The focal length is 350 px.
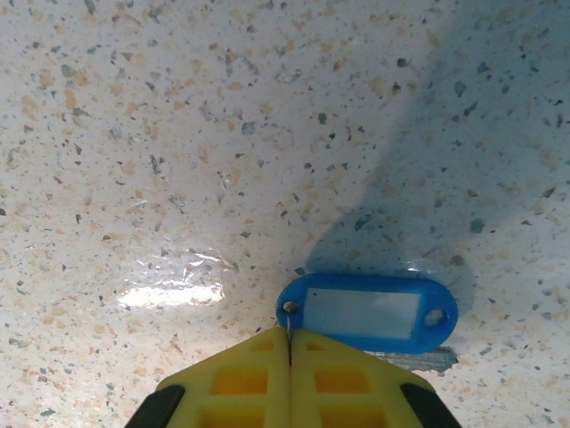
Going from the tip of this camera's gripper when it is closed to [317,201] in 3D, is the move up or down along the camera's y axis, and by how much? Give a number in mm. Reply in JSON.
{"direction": "up", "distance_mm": 38}

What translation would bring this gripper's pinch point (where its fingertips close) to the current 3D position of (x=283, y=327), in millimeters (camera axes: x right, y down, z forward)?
(-2, -4, 3)

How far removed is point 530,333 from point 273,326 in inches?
2.77

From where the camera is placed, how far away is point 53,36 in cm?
8.0

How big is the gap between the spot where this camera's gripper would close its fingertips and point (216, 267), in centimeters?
2.9

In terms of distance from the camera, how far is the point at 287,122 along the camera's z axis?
3.23 inches

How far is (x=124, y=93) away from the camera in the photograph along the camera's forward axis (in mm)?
83

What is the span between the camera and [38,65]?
0.082m

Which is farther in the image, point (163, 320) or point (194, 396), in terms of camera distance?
point (163, 320)

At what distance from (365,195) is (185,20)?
58 mm

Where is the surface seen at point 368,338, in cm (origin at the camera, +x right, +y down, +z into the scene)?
(2.3, 3.3, 9.6)

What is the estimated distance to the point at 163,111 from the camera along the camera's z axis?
0.083 meters

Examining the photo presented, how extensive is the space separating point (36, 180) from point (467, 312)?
0.396 feet

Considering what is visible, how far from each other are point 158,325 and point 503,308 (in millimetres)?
97

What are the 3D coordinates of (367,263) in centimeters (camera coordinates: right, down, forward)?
(2.1, 1.2, 9.2)

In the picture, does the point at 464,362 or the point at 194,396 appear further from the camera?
the point at 464,362

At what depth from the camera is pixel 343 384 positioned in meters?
0.072

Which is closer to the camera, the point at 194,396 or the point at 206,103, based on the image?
the point at 194,396

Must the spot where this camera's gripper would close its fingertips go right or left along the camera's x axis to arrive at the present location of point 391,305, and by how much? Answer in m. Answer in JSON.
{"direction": "right", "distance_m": 0.026}

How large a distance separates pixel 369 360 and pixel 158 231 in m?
0.062

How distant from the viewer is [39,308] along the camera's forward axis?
0.104m

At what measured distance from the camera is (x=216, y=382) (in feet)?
0.223

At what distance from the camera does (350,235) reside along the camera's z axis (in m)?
0.090

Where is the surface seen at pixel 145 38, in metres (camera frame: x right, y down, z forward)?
(-0.032, -0.041, 0.079)
